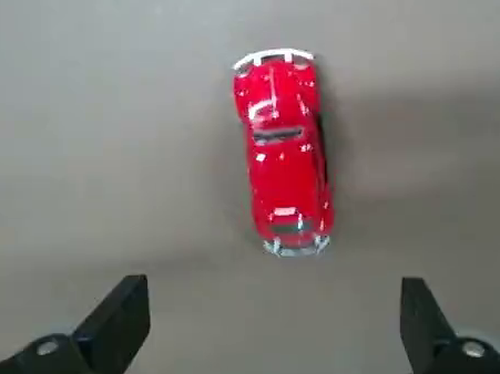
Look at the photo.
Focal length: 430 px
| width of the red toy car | 39mm. |
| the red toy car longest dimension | 117mm. |
